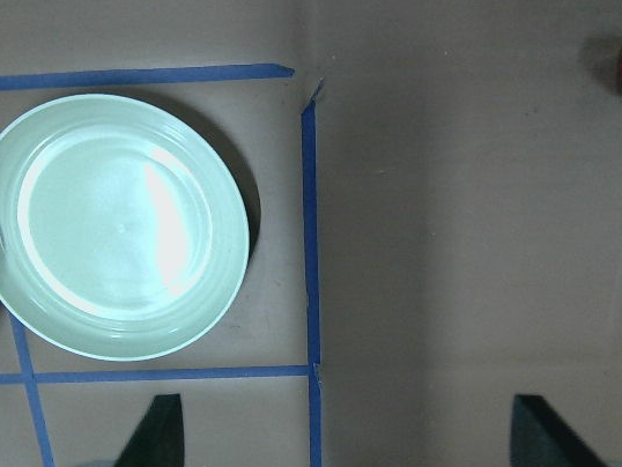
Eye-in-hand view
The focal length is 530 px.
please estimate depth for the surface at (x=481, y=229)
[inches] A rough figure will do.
I'd estimate 15in.
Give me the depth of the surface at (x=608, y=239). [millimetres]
About 386mm from the camera.
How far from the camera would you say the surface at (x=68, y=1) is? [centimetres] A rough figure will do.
I'd say 32cm.
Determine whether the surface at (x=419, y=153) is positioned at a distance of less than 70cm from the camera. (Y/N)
Y
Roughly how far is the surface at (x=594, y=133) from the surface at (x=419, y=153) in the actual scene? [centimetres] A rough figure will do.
Roughly 12cm in a straight line.
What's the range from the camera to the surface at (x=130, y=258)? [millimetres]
Maybe 367mm.
